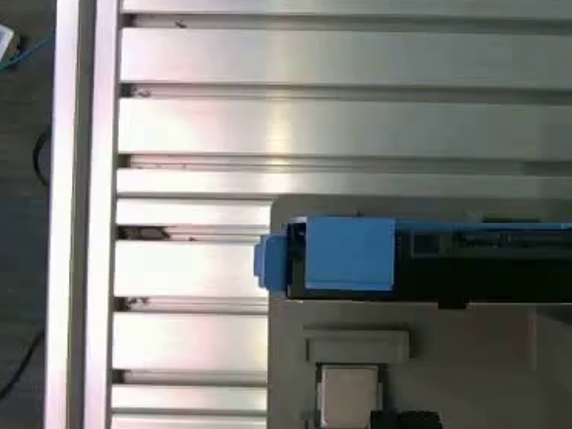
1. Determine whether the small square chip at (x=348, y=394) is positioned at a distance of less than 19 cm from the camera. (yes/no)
no
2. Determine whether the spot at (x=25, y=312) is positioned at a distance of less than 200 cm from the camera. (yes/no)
yes
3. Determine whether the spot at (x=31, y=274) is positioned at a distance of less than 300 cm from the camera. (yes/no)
yes
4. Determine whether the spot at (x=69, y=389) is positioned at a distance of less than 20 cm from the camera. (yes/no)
no
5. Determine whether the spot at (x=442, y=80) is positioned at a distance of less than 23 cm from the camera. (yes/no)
no
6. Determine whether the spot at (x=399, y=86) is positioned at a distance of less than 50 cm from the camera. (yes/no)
yes
